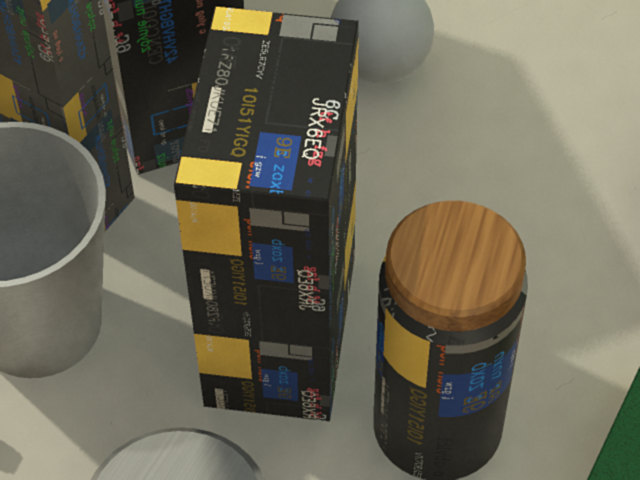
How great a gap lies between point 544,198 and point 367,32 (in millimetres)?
127

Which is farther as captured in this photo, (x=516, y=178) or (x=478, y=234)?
(x=516, y=178)

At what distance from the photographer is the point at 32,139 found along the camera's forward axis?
0.770 metres

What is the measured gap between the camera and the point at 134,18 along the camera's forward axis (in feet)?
2.562

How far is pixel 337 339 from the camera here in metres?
0.782

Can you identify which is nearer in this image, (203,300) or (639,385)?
(203,300)

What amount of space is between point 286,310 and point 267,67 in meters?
0.107

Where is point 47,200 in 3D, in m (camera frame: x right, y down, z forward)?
(-0.131, -0.019, 0.800)

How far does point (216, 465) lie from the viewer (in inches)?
29.24

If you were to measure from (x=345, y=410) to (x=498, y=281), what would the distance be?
162mm

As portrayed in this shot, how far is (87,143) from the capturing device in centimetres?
79.5

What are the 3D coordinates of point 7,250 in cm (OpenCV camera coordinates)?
(-15.5, 0.5, 82.4)

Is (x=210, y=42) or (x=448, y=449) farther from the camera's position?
(x=448, y=449)

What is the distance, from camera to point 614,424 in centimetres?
75.7

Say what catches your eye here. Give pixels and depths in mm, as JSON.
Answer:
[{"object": "box", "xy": [270, 209], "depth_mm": 654}, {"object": "ball", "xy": [389, 36], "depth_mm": 868}]

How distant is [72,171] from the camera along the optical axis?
2.538 feet

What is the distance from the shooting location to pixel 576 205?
864mm

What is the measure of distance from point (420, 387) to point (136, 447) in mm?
137
